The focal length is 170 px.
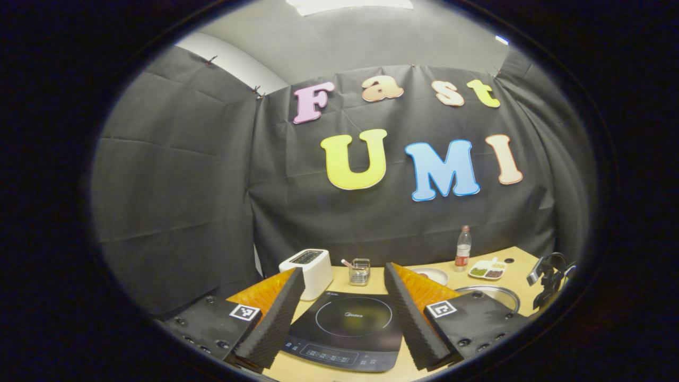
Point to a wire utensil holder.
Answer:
(359, 271)

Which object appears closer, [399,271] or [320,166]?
[399,271]

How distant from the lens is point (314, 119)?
0.962 m

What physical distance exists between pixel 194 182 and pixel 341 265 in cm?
94.4

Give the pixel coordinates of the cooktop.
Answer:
[350, 323]

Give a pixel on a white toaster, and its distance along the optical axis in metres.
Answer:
(310, 270), 0.529 metres

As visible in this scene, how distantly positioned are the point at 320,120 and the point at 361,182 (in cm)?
51.0

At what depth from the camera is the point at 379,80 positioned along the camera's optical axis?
0.879 metres

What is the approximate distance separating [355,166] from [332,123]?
1.125 feet

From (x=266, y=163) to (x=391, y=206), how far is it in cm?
79.9

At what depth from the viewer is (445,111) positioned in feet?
2.443

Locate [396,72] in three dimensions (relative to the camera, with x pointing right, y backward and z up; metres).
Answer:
(0.404, -0.850, 0.975)

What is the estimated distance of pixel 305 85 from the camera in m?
1.047

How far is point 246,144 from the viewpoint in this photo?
100.3 cm

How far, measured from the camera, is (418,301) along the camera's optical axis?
0.253 ft

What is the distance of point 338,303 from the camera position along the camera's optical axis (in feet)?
1.430

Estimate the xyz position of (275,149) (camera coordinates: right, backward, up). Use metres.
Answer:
(-0.410, -0.994, 0.319)

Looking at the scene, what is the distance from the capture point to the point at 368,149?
0.843 metres

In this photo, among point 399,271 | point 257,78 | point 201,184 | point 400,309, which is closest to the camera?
point 400,309

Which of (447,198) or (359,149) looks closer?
(447,198)
